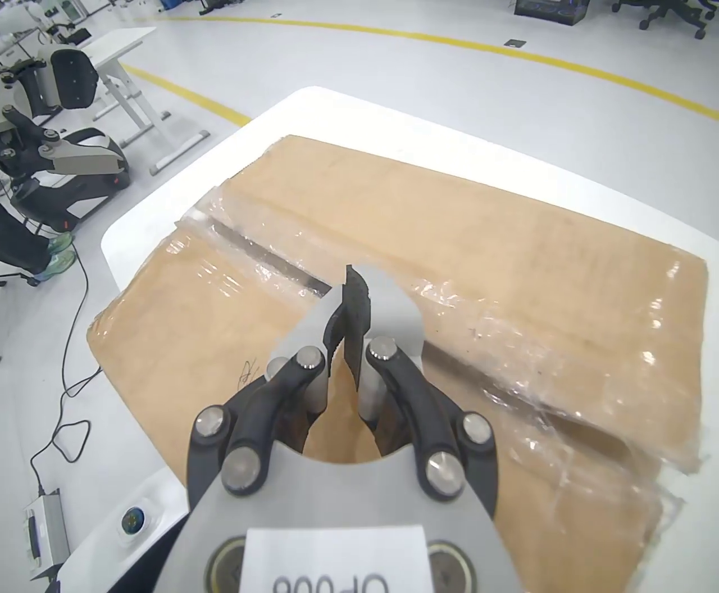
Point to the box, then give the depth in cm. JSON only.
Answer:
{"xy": [506, 225], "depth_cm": 15.5}

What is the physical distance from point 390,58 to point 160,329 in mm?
2442

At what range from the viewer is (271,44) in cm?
243.2

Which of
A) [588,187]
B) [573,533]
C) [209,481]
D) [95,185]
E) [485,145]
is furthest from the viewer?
[95,185]

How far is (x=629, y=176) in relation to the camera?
3.384 ft

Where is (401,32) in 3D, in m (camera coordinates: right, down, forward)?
(0.463, -2.081, 2.032)

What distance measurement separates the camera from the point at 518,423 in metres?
0.106

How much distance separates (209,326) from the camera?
166 mm

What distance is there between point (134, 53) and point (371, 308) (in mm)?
5443

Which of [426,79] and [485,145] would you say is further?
[426,79]

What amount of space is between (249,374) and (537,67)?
231.5cm

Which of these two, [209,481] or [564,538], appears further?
[564,538]

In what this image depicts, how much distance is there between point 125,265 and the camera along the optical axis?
1.553ft

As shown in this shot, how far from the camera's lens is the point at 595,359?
10.8 centimetres

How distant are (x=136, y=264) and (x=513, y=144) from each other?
61.34 inches

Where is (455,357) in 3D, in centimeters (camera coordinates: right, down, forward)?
(5.0, 3.1, 12.2)

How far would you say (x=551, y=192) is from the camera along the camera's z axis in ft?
1.137

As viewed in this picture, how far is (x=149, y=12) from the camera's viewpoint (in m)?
4.181
